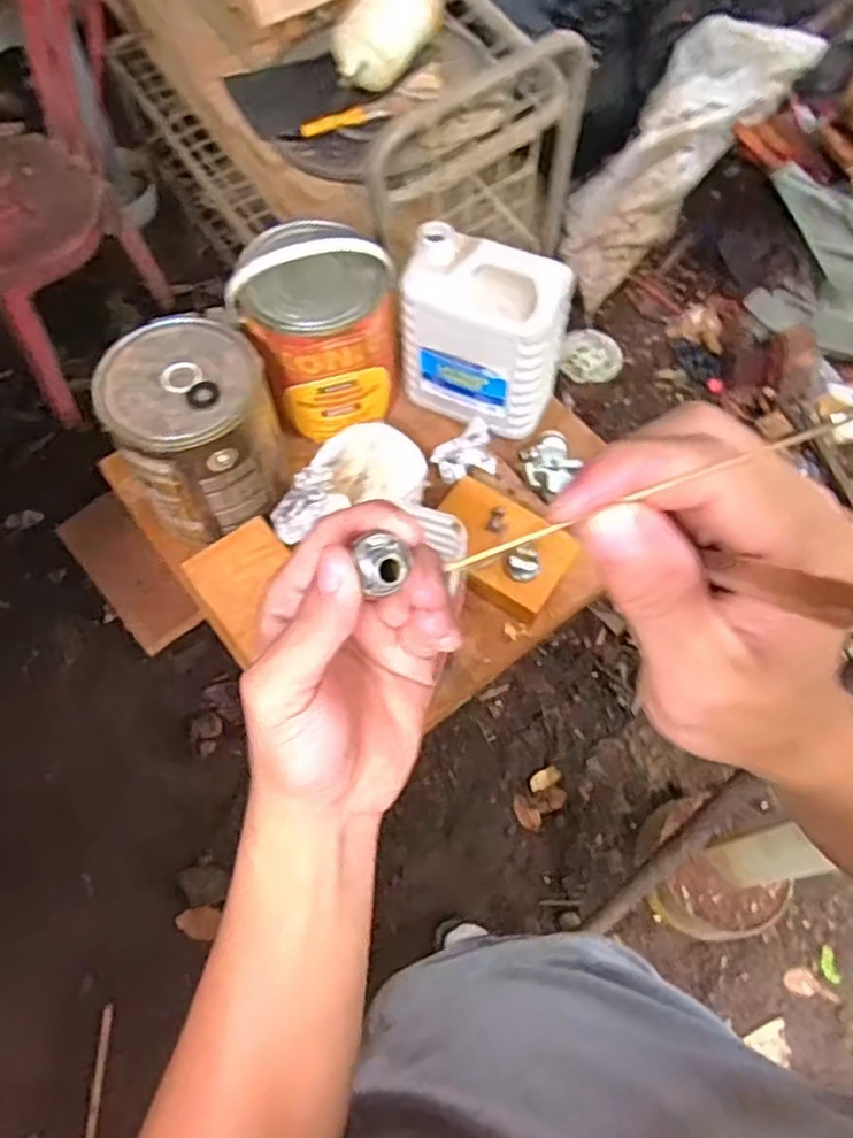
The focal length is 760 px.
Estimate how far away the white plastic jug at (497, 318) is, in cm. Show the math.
Endpoints: (507, 245), (448, 417)
Actual size ~ 20.5 cm
Size in pixels = sqrt((507 - 448)**2 + (417 - 245)**2) = 182 px
Distance = focal length * actual size / size in pixels = 760 * 20.5 / 182 = 85.6 cm
